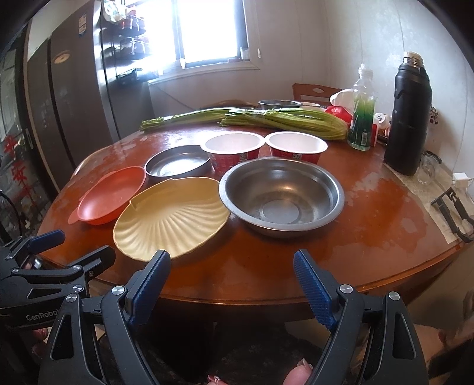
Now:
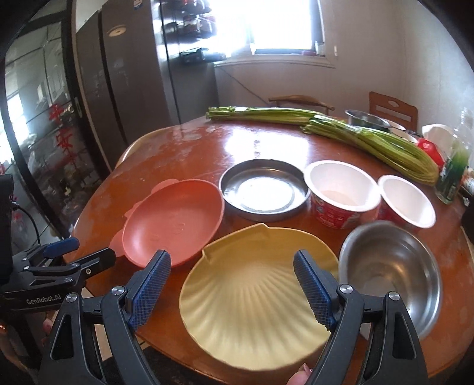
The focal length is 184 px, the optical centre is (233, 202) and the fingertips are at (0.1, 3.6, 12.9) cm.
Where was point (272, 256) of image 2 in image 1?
[181, 200]
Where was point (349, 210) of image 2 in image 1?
[233, 154]
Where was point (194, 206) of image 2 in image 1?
[129, 185]
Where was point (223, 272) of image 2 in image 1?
[146, 215]
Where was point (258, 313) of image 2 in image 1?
[170, 233]
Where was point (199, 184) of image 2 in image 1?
[131, 169]
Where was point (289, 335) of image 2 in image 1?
[191, 241]
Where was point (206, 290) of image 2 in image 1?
[134, 227]
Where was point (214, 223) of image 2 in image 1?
[138, 187]
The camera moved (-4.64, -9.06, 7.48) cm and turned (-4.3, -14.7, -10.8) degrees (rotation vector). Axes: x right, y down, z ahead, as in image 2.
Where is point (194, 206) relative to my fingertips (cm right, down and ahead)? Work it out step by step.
Match in image 1: (129, 185)
Lens distortion: too large to triangulate
Estimated depth ≈ 26.3 cm
Right of the camera = (x − centre x) × depth / focal length = (194 − 233) × 26.3 / 184 = -5.6 cm
Down from the camera = (y − centre y) × depth / focal length = (206 − 202) × 26.3 / 184 = 0.6 cm
From the fingertips = (right, down, depth) − fingertips = (-5.6, 0.6, 26.3) − (0.1, 3.6, 12.9) = (-5.7, -3.0, 13.4) cm
Between the fingers? no
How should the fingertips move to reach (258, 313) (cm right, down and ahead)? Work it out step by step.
Match in image 1: (170, 233)
Lens distortion: too large to triangulate
Estimated depth ≈ 14.6 cm
Right of the camera ≈ 2.3 cm
Down from the camera ≈ 10.2 cm
From the fingertips = (right, down, depth) − fingertips = (2.3, 10.2, 14.6) − (0.1, 3.6, 12.9) = (2.2, 6.6, 1.7) cm
Between the fingers? no
